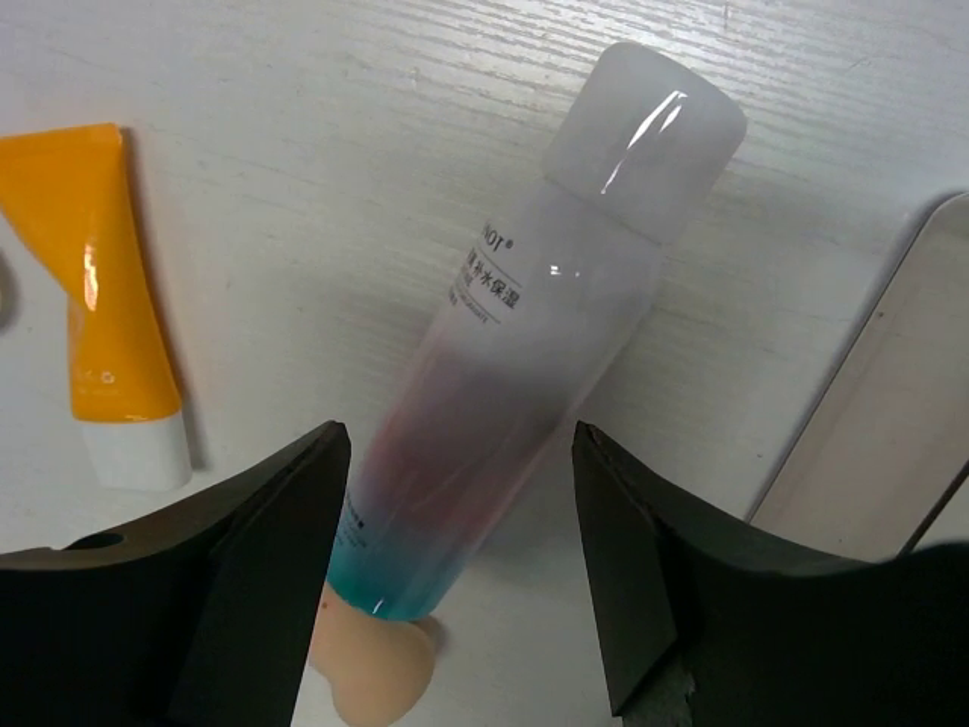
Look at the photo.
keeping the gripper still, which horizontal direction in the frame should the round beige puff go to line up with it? right
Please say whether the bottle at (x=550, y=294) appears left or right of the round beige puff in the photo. right
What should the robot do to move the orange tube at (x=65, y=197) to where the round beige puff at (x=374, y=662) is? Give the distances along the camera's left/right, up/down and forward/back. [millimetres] right by 81, down by 147, forward by 34
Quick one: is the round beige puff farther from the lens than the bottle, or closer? farther
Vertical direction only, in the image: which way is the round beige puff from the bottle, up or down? down
